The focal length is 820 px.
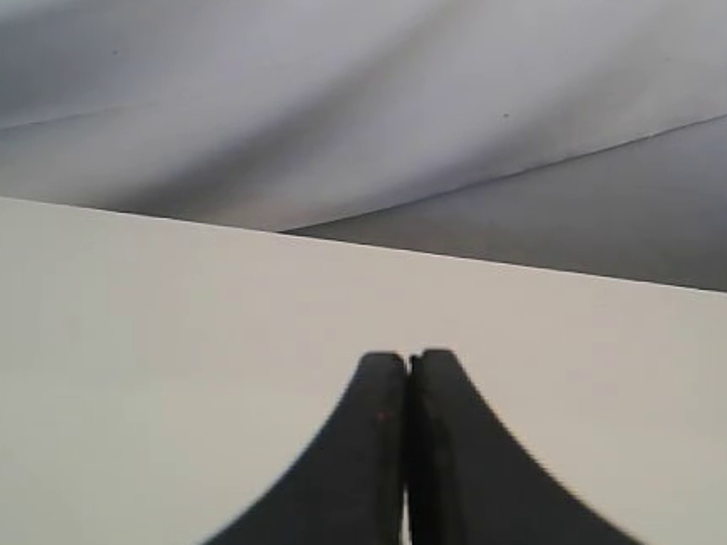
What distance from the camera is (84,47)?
83.7cm

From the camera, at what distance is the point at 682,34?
0.838 metres

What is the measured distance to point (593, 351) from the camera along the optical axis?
1.915ft

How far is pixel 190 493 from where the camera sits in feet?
1.346

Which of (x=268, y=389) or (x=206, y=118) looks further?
(x=206, y=118)

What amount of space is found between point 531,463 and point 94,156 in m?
0.870

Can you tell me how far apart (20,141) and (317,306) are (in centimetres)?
46.6

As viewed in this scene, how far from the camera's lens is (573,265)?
957 mm

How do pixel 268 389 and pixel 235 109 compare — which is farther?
pixel 235 109

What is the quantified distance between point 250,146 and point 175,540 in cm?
56.2

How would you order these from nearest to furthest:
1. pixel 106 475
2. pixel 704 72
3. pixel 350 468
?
1. pixel 350 468
2. pixel 106 475
3. pixel 704 72

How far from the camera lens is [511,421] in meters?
0.496

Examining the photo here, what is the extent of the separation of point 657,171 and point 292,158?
0.406m

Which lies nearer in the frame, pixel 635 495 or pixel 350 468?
pixel 350 468

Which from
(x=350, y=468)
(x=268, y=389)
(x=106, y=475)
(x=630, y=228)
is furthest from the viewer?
(x=630, y=228)

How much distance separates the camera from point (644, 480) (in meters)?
0.462

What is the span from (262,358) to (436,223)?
17.56 inches

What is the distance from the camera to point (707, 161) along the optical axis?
901mm

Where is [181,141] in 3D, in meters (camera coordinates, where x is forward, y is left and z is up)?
(0.881, 0.193, 0.139)

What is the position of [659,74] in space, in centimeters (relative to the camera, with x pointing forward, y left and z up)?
(85.6, -31.4, 21.0)

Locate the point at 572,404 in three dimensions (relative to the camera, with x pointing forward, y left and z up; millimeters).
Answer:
(520, -131, -83)

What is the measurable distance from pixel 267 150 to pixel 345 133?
0.284 ft

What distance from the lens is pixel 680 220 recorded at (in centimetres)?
93.2
